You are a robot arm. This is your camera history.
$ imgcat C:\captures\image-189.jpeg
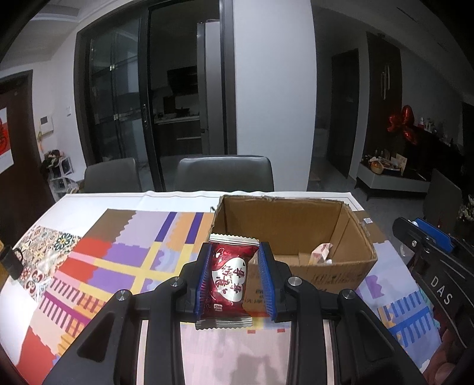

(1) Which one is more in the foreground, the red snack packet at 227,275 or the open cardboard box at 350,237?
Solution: I'd say the red snack packet.
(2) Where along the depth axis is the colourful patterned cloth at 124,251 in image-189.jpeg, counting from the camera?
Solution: Around 40.0 centimeters.
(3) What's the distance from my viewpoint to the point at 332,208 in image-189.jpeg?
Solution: 30.6 centimeters, roughly.
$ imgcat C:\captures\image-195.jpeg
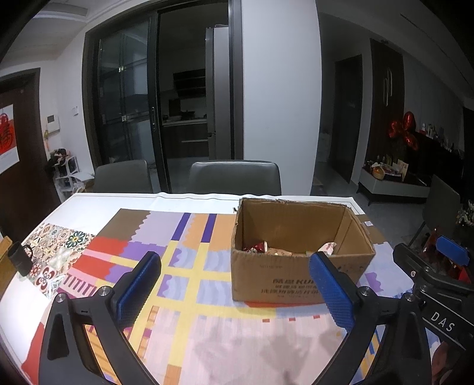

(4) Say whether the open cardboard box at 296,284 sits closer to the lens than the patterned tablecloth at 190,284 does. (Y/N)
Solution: Y
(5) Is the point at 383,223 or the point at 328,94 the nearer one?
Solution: Going with the point at 383,223.
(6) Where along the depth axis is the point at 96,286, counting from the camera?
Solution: The camera is 31.4 centimeters from the point at 96,286.
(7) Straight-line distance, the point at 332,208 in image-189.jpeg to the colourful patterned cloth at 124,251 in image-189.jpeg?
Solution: Straight line: 49.3 centimeters.
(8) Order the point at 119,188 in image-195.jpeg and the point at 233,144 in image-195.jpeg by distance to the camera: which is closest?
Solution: The nearer one is the point at 119,188 in image-195.jpeg.
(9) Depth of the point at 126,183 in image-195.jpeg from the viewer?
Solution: It's about 79.6 centimeters away.
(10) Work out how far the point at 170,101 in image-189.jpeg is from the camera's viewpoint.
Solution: Approximately 307.6 centimeters.
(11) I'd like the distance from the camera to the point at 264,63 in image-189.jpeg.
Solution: I'd say 98.6 centimeters.
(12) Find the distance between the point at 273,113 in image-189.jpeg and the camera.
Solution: The point at 273,113 in image-189.jpeg sits about 118.2 centimeters away.
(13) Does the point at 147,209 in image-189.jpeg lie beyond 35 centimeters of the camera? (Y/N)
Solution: Y
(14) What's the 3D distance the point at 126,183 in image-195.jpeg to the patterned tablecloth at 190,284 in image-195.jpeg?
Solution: approx 68.5 centimeters
